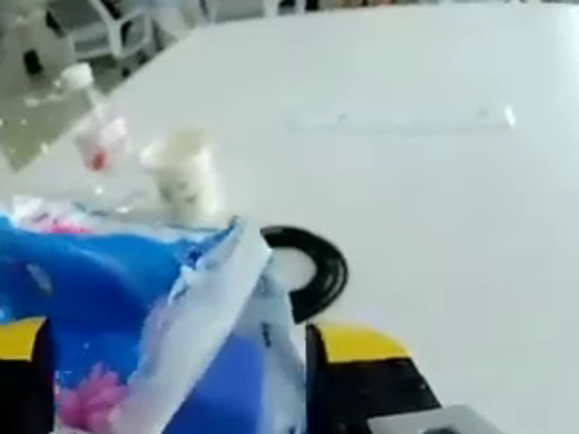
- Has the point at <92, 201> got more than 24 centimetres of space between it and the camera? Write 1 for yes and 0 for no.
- 1
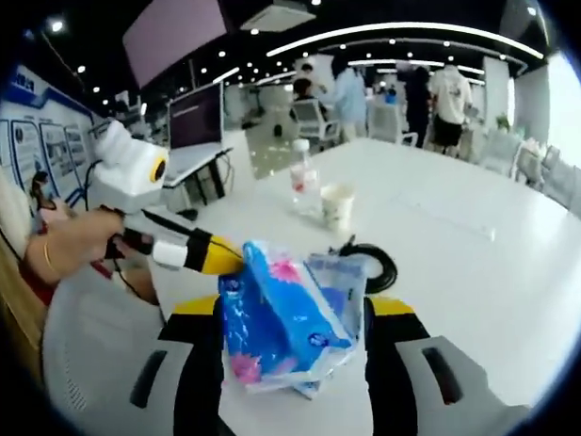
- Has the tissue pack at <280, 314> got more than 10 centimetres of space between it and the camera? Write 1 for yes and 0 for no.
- 1
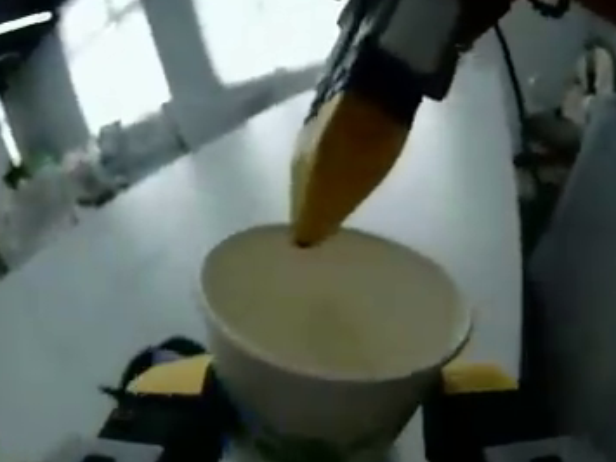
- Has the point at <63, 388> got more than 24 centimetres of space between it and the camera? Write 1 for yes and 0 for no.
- 1
